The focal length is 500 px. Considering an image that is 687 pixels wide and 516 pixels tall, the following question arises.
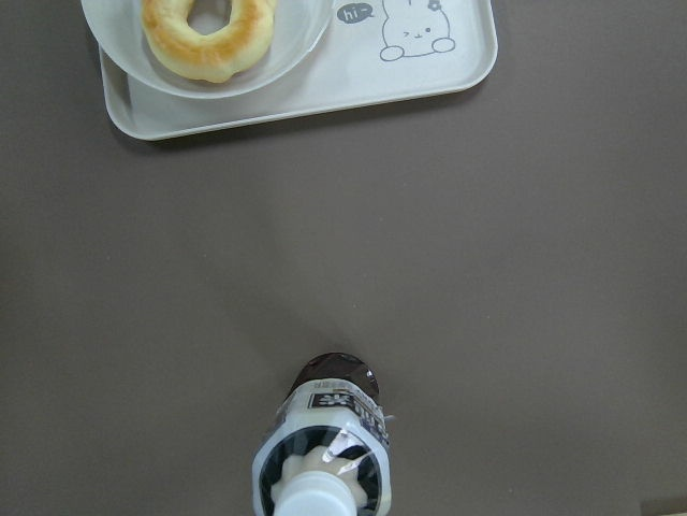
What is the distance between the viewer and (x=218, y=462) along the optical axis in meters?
0.381

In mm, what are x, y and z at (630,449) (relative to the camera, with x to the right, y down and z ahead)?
(216, 146, 373)

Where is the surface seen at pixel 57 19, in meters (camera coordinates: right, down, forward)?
(-0.234, -0.192, 0.402)

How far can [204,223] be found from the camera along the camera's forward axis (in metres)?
0.391

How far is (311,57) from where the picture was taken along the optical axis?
393 millimetres

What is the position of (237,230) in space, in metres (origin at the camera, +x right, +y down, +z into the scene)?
(-0.084, -0.020, 0.390)

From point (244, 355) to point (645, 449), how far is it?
1.026 ft

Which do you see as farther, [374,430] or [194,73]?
[194,73]

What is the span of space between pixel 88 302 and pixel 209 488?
0.565ft

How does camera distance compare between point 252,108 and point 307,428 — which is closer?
point 307,428

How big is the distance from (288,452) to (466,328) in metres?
0.209

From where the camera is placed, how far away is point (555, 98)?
388 millimetres

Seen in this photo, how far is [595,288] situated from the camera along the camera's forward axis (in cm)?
38.0

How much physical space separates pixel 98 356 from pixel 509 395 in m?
0.319

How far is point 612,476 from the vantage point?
14.67 inches

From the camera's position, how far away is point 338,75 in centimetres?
39.2

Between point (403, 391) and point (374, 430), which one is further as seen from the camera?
point (403, 391)

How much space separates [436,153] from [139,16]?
0.261 meters

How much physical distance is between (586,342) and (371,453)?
240 mm

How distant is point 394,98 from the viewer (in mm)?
383

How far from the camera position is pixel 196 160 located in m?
0.393
